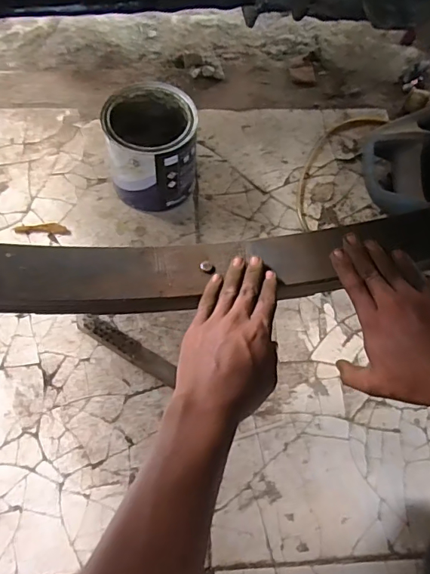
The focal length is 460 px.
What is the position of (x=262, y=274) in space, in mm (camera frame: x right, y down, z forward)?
(51, -13, 485)

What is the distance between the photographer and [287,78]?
38.39 inches

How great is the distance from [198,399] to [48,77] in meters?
0.83

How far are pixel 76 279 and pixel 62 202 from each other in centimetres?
39.2

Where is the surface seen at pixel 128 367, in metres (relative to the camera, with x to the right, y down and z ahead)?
(-0.131, 0.122, 0.695)

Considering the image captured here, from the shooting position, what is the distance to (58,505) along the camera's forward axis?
0.61 metres

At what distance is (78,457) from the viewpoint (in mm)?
639

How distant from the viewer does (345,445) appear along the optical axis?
2.167 ft

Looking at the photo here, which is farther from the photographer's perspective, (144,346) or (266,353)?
(144,346)

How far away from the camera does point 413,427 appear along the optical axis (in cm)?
67.6

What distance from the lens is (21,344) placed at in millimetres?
699

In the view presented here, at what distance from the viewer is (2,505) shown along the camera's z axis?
0.60 meters

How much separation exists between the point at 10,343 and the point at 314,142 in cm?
65.8

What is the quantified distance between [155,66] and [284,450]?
31.06 inches

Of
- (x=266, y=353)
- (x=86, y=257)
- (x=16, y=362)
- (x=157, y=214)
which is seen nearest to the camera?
(x=266, y=353)

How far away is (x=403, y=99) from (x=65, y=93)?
0.70 metres

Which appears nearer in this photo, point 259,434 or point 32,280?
point 32,280

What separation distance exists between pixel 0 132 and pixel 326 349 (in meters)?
0.71

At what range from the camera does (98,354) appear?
70.2cm

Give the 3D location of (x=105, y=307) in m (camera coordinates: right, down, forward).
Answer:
(-0.115, 0.022, 0.484)

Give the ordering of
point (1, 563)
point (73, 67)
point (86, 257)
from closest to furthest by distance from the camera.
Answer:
point (86, 257) < point (1, 563) < point (73, 67)

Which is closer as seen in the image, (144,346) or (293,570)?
(293,570)

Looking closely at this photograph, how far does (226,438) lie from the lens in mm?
357
